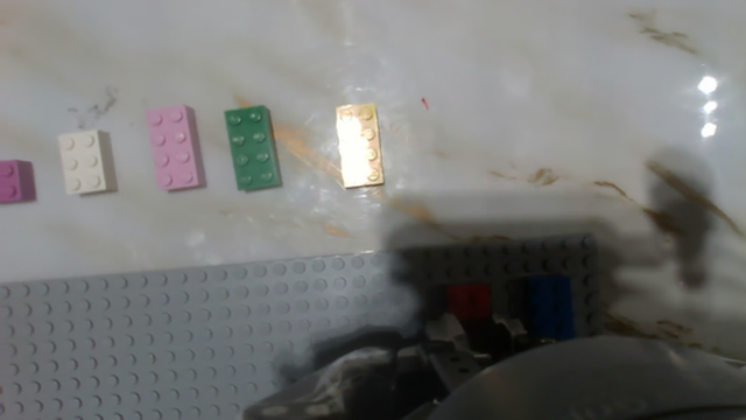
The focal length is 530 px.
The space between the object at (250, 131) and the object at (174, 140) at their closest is 0.5 in.
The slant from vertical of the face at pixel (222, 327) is 89 degrees.
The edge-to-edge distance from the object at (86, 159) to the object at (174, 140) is 0.7 in.
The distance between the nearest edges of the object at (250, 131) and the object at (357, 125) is 0.9 in.
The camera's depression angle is 89 degrees.
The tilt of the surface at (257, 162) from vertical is 87 degrees.
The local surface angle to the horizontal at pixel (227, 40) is 0 degrees.
